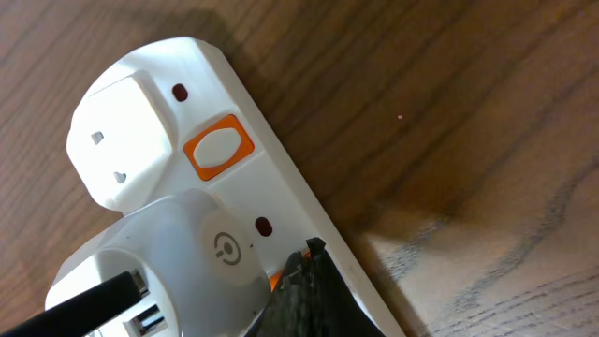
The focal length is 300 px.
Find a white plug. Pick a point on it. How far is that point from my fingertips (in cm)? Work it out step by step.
Where the fingertips would meet: at (295, 278), depth ~ 9.5 cm
White plug: at (119, 144), depth ~ 11.3 cm
Forward = object depth - fingertip depth = 11.3 - 9.5 = 1.8 cm
Right of the fingertips ~ -6.6 cm
Down from the fingertips ~ -4.3 cm
Straight-line distance = sqrt(forward**2 + right**2 + down**2) = sqrt(1.8**2 + (-6.6)**2 + (-4.3)**2) = 8.1 cm
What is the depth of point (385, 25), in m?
0.11
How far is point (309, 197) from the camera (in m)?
0.11
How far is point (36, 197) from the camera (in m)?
0.18
